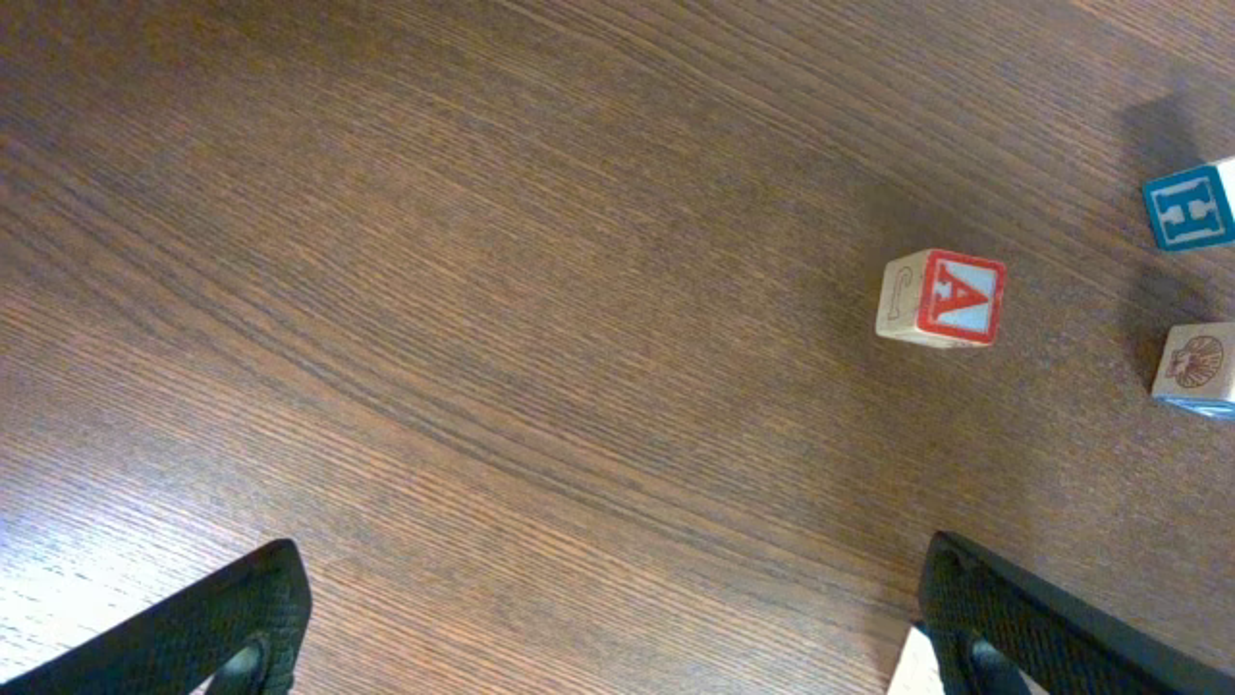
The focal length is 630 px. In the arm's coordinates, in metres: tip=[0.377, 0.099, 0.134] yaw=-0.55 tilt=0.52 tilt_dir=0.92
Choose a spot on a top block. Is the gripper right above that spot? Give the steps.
Top block: pixel (1185, 195)
Where the gripper would land: (593, 459)
Error right in the image ≈ 0.228 m
Error up in the image ≈ 0.105 m
Image right, in the arm's axes = (cos(yaw), sin(yaw)) = (cos(-0.55), sin(-0.55)) = (0.853, -0.523)
Image up, in the arm's axes = (-sin(yaw), cos(yaw)) = (0.523, 0.853)
Move = error right * image right + error up * image up = 0.228 * (0.853, -0.523) + 0.105 * (0.523, 0.853) = (0.249, -0.030) m
Goal = tip + move = (0.377, 0.099) + (0.249, -0.030) = (0.626, 0.069) m
Distance to move = sqrt(0.249^2 + (-0.030)^2) = 0.251 m
Lined up (within 0.02 m)? 0.251 >= 0.02, so no
